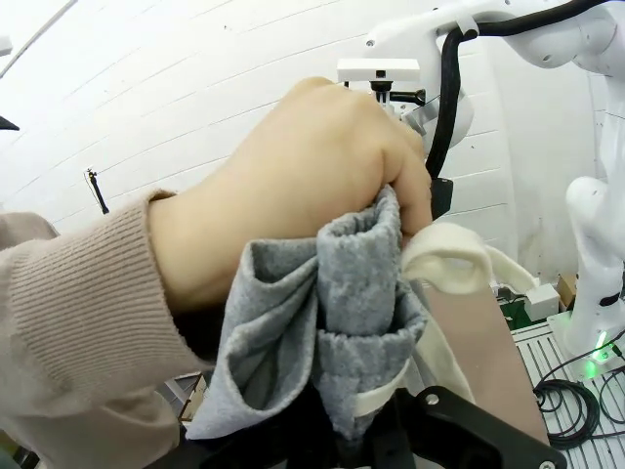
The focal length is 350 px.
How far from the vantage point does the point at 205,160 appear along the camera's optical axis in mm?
1770

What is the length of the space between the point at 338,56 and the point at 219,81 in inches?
23.51

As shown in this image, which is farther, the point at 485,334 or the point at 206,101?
the point at 206,101

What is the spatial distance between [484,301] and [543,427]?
356mm

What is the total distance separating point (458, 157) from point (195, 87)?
4.417 ft

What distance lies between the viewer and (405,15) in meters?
1.361

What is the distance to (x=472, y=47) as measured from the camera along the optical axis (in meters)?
1.313

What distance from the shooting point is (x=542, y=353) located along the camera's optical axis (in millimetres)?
683

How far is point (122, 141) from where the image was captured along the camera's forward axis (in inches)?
70.42

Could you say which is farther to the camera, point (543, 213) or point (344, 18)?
point (543, 213)

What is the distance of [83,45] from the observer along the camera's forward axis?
1.543 m

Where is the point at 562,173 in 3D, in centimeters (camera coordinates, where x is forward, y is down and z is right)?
(145.1, -33.0, 127.6)

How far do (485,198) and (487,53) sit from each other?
710 mm

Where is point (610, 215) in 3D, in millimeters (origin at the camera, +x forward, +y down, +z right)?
(479, -42, 550)

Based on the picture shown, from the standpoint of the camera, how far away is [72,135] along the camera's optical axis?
5.933ft

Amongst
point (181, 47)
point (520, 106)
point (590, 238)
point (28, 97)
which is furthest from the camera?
point (28, 97)

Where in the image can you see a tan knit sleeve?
(78,314)

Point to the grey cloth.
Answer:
[342, 293]

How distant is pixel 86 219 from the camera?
205.5 centimetres
